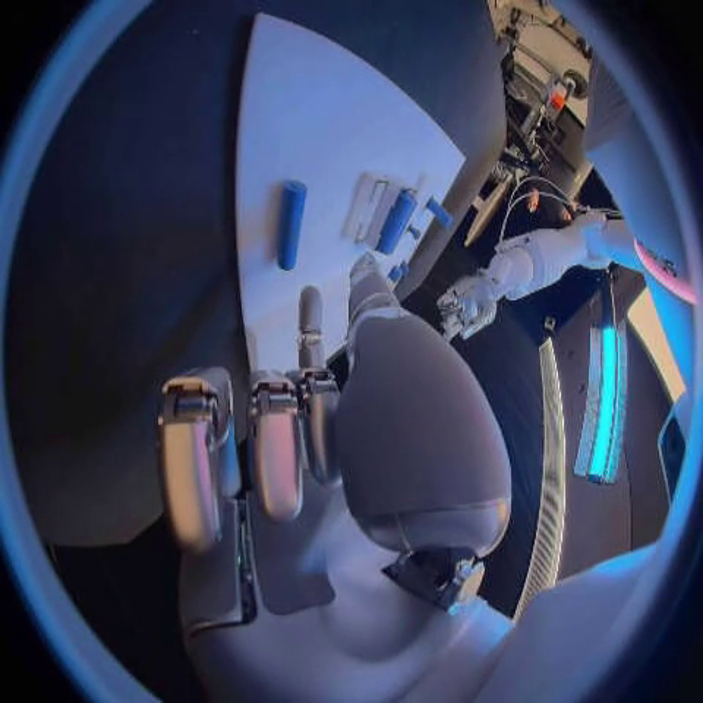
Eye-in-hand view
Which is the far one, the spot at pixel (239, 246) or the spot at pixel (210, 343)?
Of the spot at pixel (239, 246) and the spot at pixel (210, 343), the more distant from the viewpoint is the spot at pixel (210, 343).
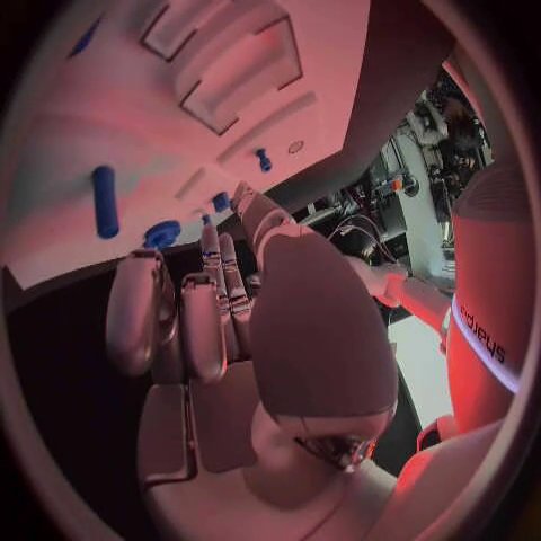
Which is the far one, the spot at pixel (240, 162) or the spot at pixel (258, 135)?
Of the spot at pixel (240, 162) and the spot at pixel (258, 135), the more distant from the viewpoint is the spot at pixel (240, 162).
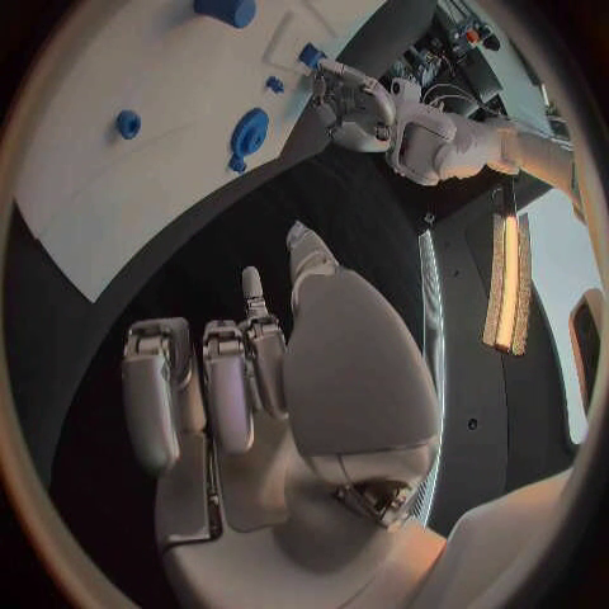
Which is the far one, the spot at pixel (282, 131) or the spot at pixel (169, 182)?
Of the spot at pixel (282, 131) and the spot at pixel (169, 182), the more distant from the viewpoint is the spot at pixel (282, 131).
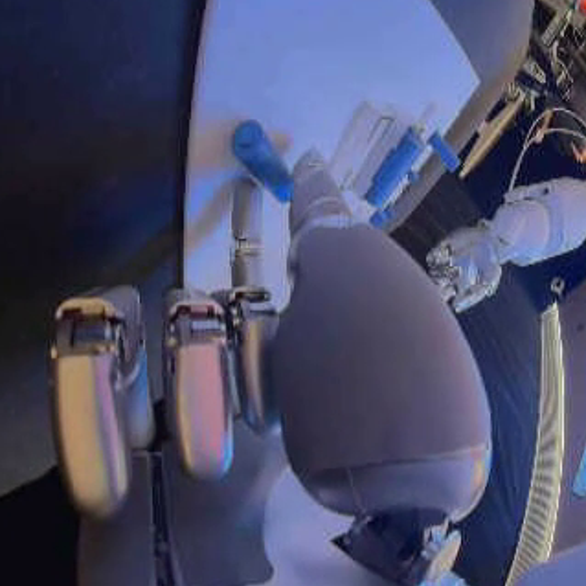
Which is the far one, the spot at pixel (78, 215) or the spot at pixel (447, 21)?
Of the spot at pixel (78, 215) and the spot at pixel (447, 21), the more distant from the viewpoint is the spot at pixel (447, 21).
